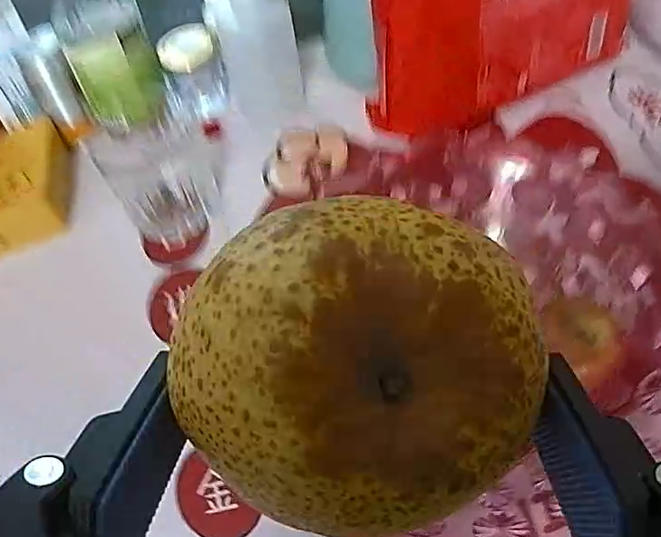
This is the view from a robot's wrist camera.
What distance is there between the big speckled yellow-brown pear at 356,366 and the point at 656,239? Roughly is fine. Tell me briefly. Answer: ~303 millimeters
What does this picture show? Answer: A gripper holds a large pear-like fruit above a white table with a shiny reddish-pink dish, a clear glass, a yellow box and a bright red item on it.
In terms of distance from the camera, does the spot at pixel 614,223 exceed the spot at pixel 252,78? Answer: No
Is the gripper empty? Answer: No, it's holding something.
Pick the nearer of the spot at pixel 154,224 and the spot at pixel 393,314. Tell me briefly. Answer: That would be the spot at pixel 393,314.
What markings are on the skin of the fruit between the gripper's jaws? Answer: It has many small brown speckles and a big brown patch around the dark hollow.
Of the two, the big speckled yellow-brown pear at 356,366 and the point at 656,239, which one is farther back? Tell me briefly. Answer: The point at 656,239, it's more distant.
